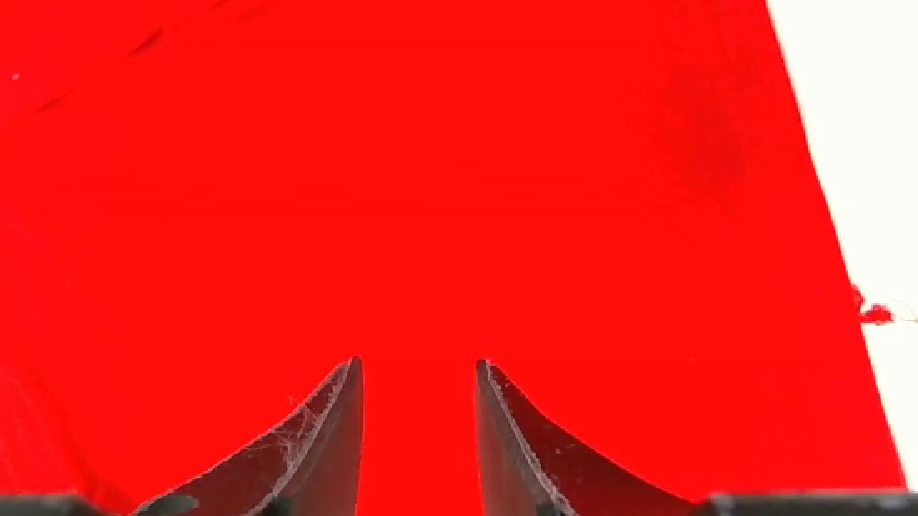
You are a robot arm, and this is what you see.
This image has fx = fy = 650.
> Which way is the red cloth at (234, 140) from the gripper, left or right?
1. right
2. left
2
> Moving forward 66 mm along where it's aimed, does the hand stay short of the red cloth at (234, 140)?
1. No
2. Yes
2
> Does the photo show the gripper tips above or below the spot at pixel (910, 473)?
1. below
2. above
2
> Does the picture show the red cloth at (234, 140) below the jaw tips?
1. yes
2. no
2
